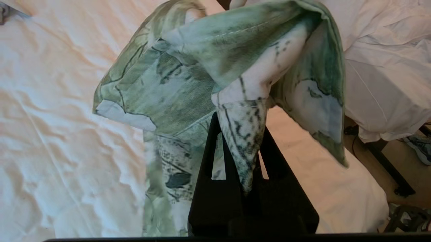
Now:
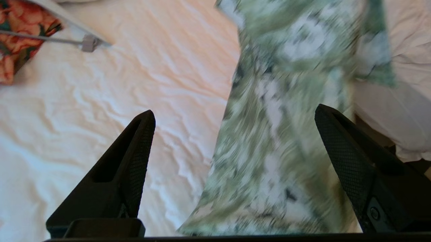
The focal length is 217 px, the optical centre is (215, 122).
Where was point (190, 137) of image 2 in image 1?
[135, 135]
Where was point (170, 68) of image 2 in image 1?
[112, 48]
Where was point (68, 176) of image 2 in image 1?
out of view
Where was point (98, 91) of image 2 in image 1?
[10, 79]
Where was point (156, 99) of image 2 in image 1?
[91, 89]
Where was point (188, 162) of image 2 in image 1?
[131, 166]
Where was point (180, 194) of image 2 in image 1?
[120, 206]
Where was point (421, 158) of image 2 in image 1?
[380, 138]
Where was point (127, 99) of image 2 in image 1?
[53, 89]
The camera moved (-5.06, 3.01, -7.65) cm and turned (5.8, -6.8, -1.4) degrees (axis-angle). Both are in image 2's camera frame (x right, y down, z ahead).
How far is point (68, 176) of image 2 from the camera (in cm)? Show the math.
Same point in image 1: out of view, so can't triangulate
Estimated depth ≈ 42.6 cm
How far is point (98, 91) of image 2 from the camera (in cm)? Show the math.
Same point in image 1: (10, 79)
Lens distortion: small
Without the rotation = (10, 79) rotated by (-5.8, 6.8, 1.4) degrees = (57, 100)
Disparity in x = 57 − 98 = -41 px
Pixels from centre = 57 − 215 = -158 px
Depth = (focal length × move right − pixels from centre × move ahead) ÷ disparity = (217 × (-5.06) − (-158) × (-7.65)) ÷ (-41) = (-1098.02 − 1208.7) ÷ (-41) = -2306.72 ÷ (-41) = 56.3 cm
